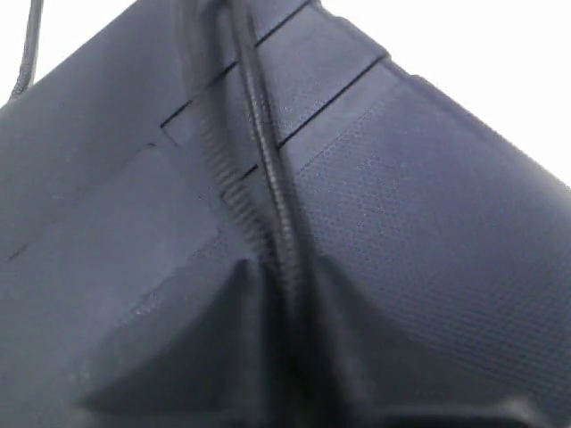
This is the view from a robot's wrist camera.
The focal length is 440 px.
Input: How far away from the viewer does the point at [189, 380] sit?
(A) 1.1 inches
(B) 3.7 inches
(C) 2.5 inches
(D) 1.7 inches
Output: (C)
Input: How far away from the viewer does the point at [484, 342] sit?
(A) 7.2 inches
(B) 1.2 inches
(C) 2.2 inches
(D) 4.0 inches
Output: (D)
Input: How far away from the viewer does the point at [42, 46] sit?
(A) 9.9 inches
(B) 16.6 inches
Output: (A)
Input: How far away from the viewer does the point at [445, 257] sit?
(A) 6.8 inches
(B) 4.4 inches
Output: (B)
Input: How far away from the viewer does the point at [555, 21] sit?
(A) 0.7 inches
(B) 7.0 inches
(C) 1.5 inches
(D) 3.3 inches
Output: (B)
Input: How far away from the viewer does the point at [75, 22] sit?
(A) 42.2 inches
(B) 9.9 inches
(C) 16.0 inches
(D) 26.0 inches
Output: (B)
